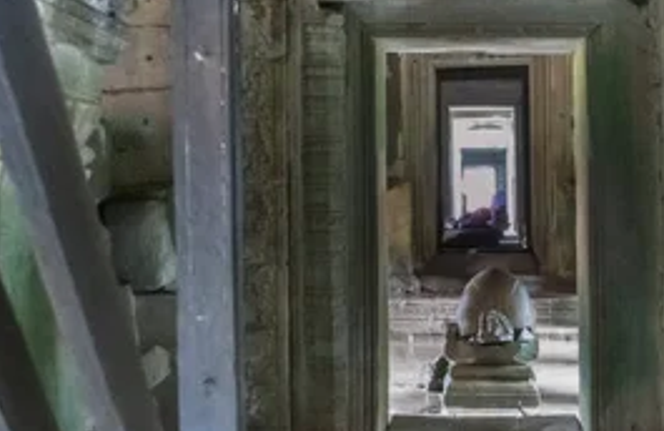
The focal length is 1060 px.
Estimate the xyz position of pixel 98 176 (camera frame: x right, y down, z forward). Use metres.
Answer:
(-0.62, -0.10, 2.97)

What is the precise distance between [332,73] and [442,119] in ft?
28.9

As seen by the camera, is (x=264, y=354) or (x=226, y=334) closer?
(x=226, y=334)

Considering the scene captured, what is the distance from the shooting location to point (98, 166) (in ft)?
9.68

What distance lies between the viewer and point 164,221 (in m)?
3.01

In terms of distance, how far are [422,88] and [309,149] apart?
7835 millimetres

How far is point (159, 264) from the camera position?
3.00 meters

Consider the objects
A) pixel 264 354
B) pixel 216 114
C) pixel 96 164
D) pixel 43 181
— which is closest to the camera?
pixel 43 181

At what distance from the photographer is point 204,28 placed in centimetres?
230

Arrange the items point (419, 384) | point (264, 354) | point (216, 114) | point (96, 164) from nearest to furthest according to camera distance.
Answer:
point (216, 114), point (96, 164), point (264, 354), point (419, 384)

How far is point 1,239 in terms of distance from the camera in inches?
86.7

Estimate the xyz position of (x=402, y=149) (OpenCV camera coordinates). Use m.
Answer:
(0.77, -0.72, 11.61)

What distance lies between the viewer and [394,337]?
8673 millimetres

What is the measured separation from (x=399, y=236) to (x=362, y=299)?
6784 mm

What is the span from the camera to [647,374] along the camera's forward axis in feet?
13.9

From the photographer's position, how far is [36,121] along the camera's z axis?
118 centimetres

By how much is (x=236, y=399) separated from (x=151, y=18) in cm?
134

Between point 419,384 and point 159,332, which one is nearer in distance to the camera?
point 159,332

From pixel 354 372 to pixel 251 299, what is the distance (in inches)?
26.5

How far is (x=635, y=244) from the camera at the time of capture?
4286 millimetres

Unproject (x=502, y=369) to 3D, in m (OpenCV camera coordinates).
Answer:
(1.01, 0.92, 6.20)

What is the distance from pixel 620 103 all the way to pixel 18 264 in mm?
2808

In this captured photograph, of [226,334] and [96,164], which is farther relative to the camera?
[96,164]
